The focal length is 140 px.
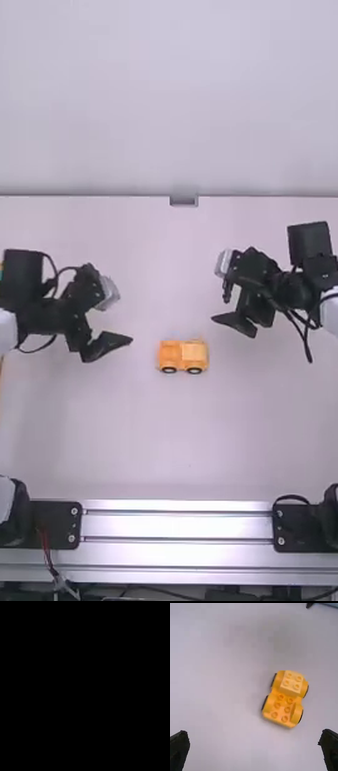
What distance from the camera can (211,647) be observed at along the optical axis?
289 millimetres

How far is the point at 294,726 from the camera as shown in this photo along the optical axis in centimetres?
21.7

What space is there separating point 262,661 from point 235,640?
8.1cm

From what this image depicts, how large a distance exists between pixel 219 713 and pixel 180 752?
135 millimetres

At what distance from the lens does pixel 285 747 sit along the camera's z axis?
20.1 centimetres

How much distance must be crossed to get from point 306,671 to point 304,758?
0.525ft

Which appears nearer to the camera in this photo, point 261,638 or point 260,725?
point 260,725

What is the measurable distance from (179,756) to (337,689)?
272 millimetres

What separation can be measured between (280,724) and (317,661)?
163mm

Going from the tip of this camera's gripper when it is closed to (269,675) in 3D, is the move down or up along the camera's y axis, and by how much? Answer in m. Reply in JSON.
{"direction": "up", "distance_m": 0.057}

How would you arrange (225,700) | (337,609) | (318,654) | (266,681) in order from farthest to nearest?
1. (337,609)
2. (318,654)
3. (266,681)
4. (225,700)

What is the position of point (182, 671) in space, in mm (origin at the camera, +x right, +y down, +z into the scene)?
(-133, -28, 253)

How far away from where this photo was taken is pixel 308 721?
0.731 ft

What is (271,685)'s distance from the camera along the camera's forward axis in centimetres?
25.2

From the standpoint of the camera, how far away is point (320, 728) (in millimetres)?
219

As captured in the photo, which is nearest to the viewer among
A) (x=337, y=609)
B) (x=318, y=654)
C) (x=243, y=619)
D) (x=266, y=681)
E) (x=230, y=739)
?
(x=230, y=739)

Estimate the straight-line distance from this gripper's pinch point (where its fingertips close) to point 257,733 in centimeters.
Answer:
11.9

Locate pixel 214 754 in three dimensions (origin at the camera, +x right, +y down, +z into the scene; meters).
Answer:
(-0.055, 0.094, 0.189)

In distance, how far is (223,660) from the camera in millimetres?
273

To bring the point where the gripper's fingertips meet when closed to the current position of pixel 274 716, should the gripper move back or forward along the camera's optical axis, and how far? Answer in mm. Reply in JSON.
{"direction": "forward", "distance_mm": 105}

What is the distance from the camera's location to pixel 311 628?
1.134 feet

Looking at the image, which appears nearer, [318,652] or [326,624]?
[318,652]

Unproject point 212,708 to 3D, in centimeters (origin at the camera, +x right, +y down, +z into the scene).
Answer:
(-6.7, 3.6, 22.2)

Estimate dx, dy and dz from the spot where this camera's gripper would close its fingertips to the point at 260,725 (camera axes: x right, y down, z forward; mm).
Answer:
(9, 24, 120)

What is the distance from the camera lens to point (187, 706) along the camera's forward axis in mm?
221

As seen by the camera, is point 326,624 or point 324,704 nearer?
point 324,704

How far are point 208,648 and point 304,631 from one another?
233mm
